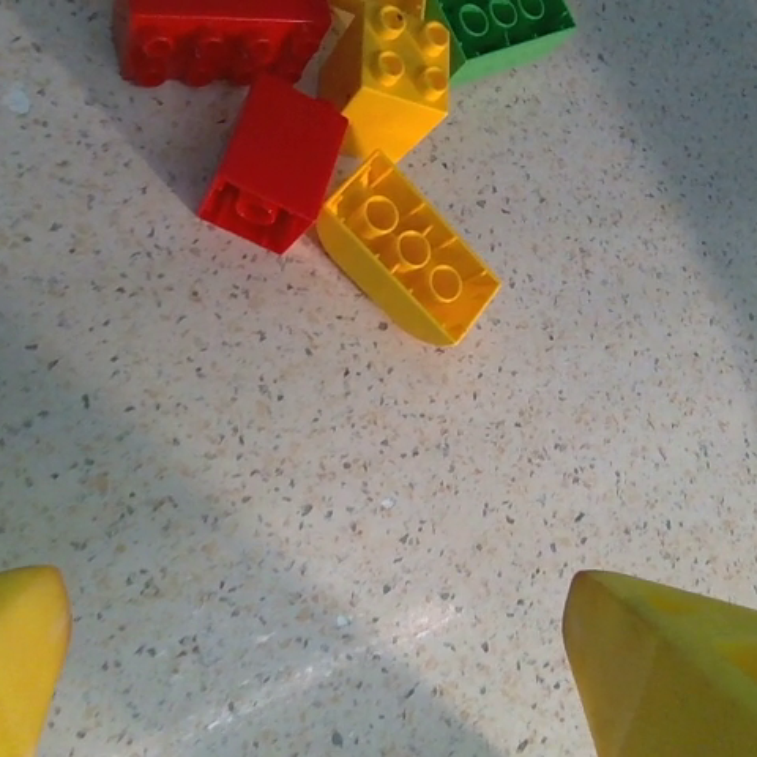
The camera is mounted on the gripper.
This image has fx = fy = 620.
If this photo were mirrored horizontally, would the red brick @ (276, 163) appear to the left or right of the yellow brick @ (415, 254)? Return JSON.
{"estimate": "right"}
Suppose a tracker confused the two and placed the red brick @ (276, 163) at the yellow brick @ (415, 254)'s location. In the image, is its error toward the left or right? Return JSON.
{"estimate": "right"}
